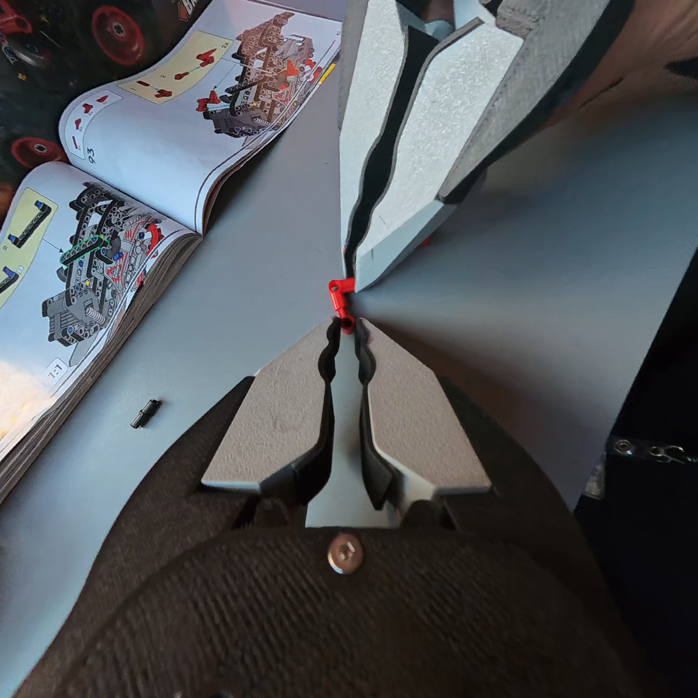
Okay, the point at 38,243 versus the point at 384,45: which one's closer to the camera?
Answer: point at 384,45
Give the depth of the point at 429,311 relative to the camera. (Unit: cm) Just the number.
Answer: 15.4
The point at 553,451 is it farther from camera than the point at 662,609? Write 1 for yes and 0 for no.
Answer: 0
